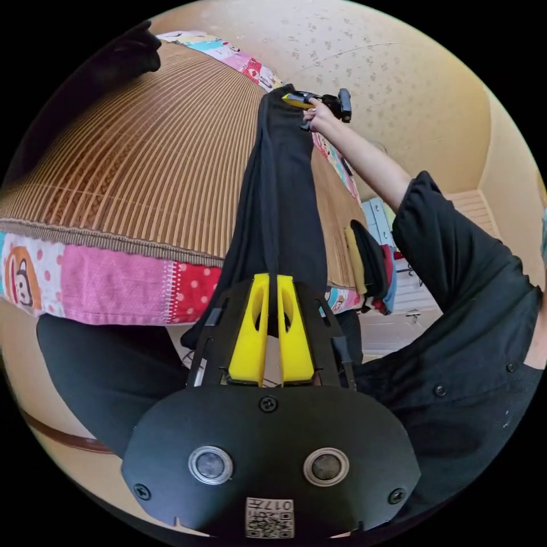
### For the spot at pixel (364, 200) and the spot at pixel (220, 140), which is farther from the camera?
spot at pixel (364, 200)

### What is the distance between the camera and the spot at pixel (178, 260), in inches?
6.7

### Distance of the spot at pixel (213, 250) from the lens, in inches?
8.1

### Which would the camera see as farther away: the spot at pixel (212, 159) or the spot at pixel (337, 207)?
spot at pixel (337, 207)

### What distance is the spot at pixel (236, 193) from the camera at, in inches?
9.8

